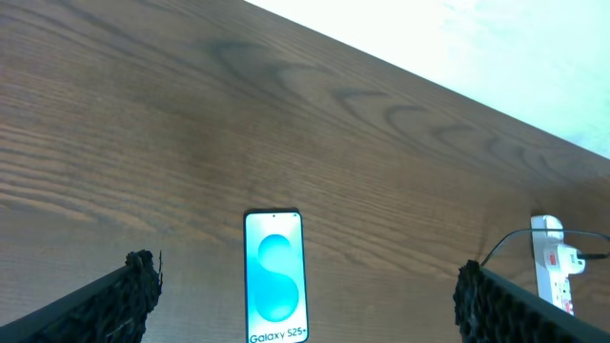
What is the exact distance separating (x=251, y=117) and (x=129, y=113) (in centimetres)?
14.5

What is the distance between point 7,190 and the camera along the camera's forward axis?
300 mm

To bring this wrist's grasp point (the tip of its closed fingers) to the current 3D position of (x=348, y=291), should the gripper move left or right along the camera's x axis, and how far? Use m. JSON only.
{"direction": "right", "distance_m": 0.056}

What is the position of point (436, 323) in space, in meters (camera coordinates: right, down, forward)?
(0.191, 0.226, 0.458)

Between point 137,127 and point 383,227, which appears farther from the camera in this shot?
point 383,227

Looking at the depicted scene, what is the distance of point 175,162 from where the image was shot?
367 mm

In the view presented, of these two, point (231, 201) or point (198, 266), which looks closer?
point (198, 266)

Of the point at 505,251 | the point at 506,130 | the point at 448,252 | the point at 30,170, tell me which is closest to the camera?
the point at 30,170

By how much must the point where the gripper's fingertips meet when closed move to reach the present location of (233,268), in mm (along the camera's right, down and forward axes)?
(-86, 80, 270)

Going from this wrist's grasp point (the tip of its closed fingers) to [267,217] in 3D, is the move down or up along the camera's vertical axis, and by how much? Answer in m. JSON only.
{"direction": "down", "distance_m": 0.023}

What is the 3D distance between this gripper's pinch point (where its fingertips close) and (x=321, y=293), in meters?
0.33

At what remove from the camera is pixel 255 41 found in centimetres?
44.8

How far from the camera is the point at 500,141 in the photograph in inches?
24.42

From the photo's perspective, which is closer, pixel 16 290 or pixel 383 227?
pixel 16 290

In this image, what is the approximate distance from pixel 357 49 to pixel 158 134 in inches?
13.63

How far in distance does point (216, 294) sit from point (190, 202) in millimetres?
110

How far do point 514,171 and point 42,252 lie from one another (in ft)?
2.45

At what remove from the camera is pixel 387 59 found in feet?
1.77

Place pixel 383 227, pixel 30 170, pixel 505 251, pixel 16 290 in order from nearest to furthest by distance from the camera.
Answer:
1. pixel 16 290
2. pixel 30 170
3. pixel 383 227
4. pixel 505 251

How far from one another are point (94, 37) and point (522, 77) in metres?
0.65

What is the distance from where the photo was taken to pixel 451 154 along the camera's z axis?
0.55 metres

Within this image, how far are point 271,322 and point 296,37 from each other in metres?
0.40

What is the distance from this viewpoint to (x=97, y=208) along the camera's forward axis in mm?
326

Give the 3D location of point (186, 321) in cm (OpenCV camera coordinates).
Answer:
(-13.2, 16.2, 33.4)

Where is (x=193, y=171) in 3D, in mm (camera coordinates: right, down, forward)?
(-137, -1, 373)

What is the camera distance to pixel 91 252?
31.5 centimetres

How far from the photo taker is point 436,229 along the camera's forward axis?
500 millimetres
